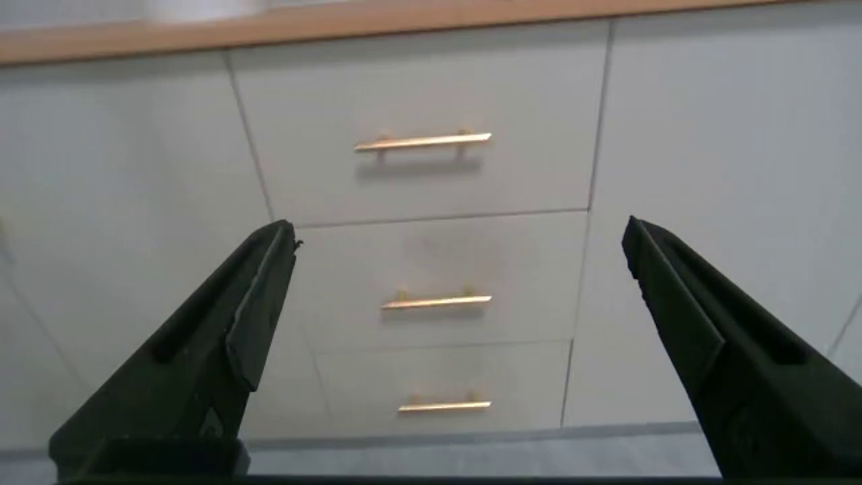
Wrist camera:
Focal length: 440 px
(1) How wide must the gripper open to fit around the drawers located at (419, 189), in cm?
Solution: around 22.2 centimeters
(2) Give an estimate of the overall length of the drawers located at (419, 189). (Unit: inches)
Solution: around 16.4 inches
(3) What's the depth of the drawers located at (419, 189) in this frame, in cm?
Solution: around 58.6 centimeters
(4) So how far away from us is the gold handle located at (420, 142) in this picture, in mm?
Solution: around 531 millimeters
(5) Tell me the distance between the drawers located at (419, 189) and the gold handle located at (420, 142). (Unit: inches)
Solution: around 2.9 inches
